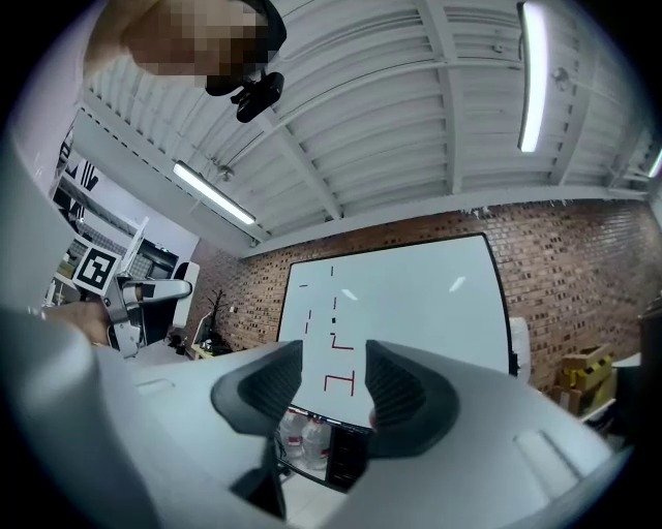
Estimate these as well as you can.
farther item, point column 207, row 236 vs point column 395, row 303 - Point column 207, row 236
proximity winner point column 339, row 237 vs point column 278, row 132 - Point column 278, row 132
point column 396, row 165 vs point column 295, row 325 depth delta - 619 millimetres
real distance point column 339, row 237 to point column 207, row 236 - 2406 millimetres
